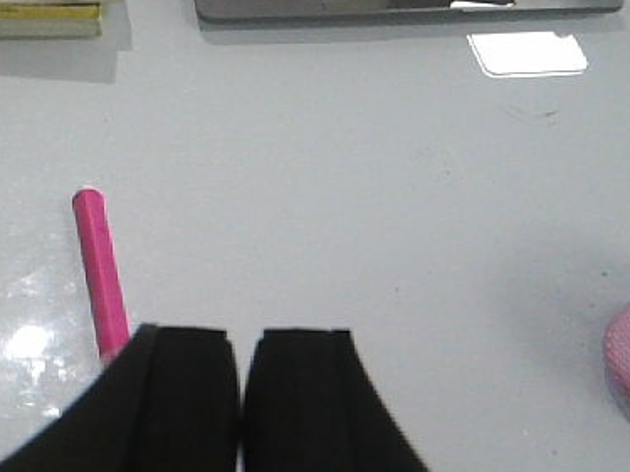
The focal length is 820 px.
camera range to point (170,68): 0.498 m
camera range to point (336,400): 0.099 m
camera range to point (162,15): 0.524 m
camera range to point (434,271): 0.440 m
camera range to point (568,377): 0.416 m
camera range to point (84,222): 0.404 m
